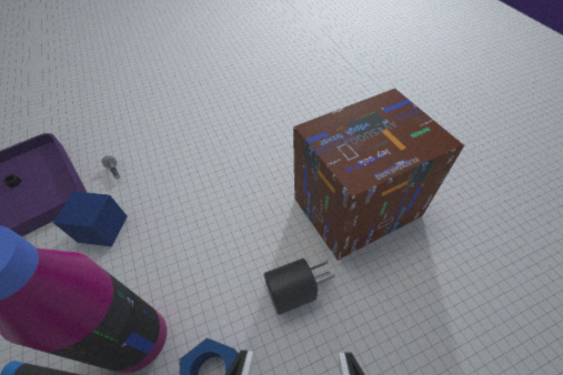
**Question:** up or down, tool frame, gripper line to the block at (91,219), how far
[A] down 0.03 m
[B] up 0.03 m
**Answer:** B

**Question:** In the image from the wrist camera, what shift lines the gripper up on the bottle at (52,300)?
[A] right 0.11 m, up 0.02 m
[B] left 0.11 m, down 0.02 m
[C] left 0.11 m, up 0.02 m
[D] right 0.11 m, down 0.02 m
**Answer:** C

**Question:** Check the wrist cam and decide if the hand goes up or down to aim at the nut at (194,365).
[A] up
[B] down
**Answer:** B

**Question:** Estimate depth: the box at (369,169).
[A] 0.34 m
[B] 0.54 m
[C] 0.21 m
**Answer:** C

